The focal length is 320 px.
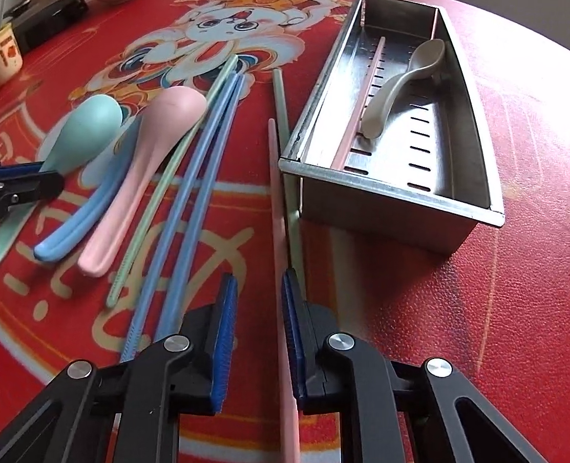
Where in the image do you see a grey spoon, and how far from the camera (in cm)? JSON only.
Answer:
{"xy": [402, 83], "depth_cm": 19.0}

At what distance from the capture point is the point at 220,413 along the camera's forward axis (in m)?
0.110

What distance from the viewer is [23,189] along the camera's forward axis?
0.141 metres

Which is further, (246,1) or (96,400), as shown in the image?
(246,1)

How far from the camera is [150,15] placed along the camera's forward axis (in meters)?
0.357

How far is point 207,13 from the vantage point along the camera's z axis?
13.13 inches

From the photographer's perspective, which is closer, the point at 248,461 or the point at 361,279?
the point at 248,461

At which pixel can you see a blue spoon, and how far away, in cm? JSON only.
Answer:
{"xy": [95, 201], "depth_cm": 16.1}

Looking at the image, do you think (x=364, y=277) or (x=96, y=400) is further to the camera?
(x=364, y=277)

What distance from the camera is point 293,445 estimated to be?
10.2 cm

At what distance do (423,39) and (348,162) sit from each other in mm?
225

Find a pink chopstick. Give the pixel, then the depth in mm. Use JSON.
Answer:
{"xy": [277, 216], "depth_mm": 157}

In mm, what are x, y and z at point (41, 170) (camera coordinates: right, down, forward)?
(-162, -39, 164)

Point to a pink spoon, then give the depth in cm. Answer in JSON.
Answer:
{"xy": [146, 165], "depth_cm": 16.6}

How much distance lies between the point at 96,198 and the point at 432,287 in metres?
0.187

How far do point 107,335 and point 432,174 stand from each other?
0.194m

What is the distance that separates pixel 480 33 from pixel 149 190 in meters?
0.442

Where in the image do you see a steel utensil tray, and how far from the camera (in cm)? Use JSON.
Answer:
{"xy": [392, 186], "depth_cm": 11.7}

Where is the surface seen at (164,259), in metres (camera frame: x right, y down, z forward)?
(-0.058, 0.014, 0.145)

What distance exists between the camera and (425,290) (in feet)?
0.445

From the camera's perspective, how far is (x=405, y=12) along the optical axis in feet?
0.853

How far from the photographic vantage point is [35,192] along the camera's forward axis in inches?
5.86
